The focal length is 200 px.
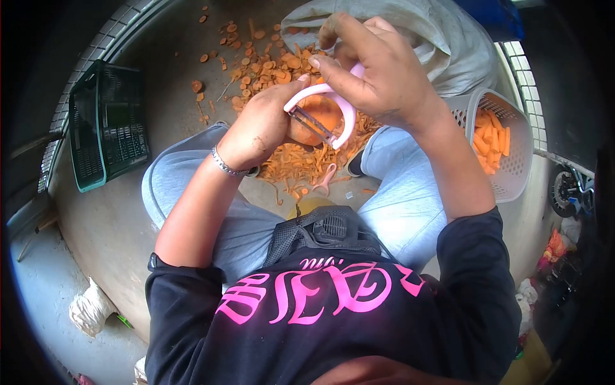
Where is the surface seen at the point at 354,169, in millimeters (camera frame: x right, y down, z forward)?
(169, -88, 706)

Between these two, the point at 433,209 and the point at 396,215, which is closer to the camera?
the point at 433,209

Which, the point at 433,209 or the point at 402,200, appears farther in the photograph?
the point at 402,200

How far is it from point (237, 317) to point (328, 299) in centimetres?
9.7

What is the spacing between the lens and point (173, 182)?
0.263 meters

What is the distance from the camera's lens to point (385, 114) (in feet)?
0.469

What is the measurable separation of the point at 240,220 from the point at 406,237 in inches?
12.04

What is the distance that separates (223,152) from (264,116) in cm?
5.1

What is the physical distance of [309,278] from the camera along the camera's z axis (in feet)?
0.710

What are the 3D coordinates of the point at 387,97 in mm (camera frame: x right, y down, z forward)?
(58, -71, 126)

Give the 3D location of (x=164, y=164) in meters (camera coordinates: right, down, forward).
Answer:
(-0.245, -0.049, 0.267)

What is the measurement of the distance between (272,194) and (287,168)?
0.126 meters

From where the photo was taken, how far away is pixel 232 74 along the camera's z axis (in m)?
0.599

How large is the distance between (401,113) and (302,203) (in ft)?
2.173

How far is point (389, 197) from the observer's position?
1.221ft

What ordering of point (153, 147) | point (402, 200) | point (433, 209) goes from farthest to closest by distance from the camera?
point (153, 147) → point (402, 200) → point (433, 209)

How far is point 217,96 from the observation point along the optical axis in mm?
628

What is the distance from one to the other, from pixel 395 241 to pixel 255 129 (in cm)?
31.5

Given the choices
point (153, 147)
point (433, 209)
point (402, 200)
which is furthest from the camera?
point (153, 147)

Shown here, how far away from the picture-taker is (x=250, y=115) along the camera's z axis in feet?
0.522

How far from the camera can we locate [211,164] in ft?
0.562

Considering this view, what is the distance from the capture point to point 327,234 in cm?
31.0
